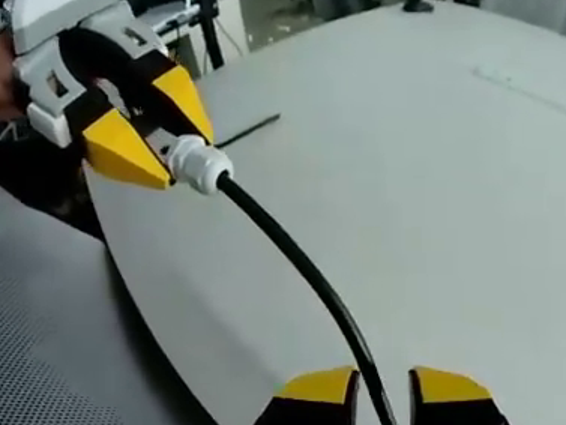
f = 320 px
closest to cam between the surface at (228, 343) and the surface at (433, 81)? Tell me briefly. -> The closer one is the surface at (228, 343).
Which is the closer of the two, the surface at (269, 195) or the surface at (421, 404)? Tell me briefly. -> It's the surface at (421, 404).
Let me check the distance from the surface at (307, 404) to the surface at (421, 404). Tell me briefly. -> Around 3.2 cm.
